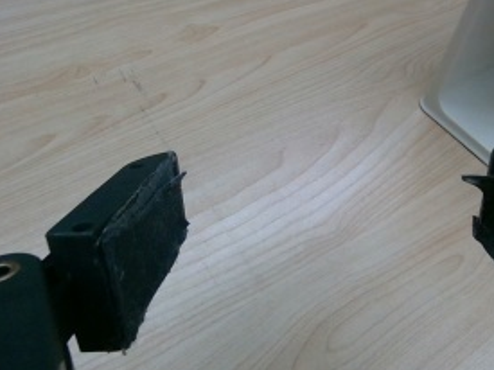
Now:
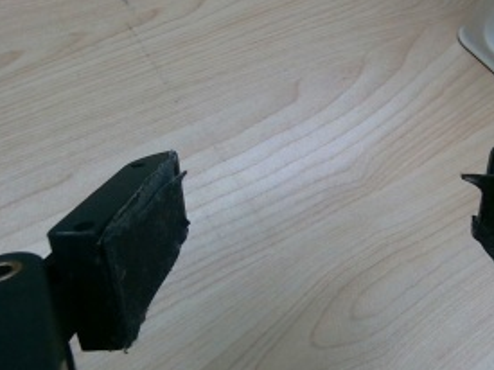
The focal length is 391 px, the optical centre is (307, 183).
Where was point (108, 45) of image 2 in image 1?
[125, 126]
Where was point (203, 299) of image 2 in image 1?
[203, 337]
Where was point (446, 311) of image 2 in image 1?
[408, 342]
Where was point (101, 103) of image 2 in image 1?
hidden
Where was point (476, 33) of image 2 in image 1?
[433, 100]
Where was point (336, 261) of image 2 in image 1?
[314, 302]
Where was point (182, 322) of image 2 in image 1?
[185, 357]
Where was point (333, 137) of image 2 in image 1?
[312, 196]
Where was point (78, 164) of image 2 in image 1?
hidden
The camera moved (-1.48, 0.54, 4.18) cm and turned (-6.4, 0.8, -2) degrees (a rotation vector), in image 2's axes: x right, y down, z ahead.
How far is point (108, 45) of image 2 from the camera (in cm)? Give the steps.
Same point in image 1: (125, 126)
Lens distortion: small
Without the rotation = (125, 126) rotated by (6.4, -0.8, 2) degrees = (117, 73)
Disparity in y = 73 - 45 = 28 px
Pixels from centre = 73 - 183 = -110 px
Depth = (focal length * move down - pixels from centre * move ahead) / disparity = (391 * 0.54 - (-110) * 4.18) / 28 = (211.14 - (-459.8)) / 28 = 670.94 / 28 = 24.0 cm
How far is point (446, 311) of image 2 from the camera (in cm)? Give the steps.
Same point in image 1: (408, 342)
Lens distortion: small
Without the rotation = (408, 342) rotated by (6.4, -0.8, 2) degrees = (394, 296)
Disparity in x = 394 - 446 = -52 px
Pixels from centre = 394 - 307 = 87 px
Depth = (focal length * move right - pixels from centre * move ahead) / disparity = (391 * (-1.48) - 87 * 4.18) / (-52) = (-578.68 - 363.66) / (-52) = -942.34 / (-52) = 18.1 cm
